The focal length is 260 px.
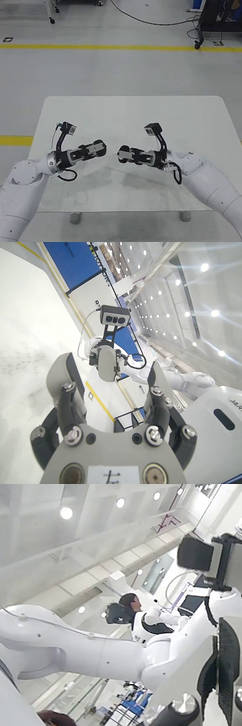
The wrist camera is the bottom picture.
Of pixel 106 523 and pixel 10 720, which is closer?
pixel 10 720

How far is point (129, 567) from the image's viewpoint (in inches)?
239.15

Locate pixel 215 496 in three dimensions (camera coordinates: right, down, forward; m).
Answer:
(2.120, -2.524, 5.665)

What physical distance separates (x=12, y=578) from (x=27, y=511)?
3.545ft

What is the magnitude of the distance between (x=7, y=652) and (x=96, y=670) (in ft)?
0.557

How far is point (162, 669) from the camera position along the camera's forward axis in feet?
1.721

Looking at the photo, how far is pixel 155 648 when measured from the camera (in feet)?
1.847

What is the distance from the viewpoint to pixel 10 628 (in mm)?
542

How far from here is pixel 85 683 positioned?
506.4 cm

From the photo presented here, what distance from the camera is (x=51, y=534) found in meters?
4.714

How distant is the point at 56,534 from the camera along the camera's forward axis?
4.766m

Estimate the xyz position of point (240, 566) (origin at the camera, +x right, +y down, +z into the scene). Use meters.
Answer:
(0.102, -0.036, 0.205)

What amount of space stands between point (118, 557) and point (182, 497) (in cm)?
217.9

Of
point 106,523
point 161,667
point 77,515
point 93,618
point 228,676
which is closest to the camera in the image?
point 228,676

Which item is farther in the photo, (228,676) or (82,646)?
(82,646)

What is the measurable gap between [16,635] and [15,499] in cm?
381.6

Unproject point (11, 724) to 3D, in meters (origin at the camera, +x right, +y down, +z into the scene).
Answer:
(-0.150, 0.165, 0.388)

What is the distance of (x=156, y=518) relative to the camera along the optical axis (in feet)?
20.976

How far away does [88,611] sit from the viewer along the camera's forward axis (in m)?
6.088

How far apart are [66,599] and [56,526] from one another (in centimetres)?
133.7

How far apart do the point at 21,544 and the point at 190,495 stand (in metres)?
3.958

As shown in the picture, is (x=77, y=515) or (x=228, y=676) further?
(x=77, y=515)

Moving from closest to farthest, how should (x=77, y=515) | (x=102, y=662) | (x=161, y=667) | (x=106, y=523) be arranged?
(x=161, y=667) → (x=102, y=662) → (x=77, y=515) → (x=106, y=523)
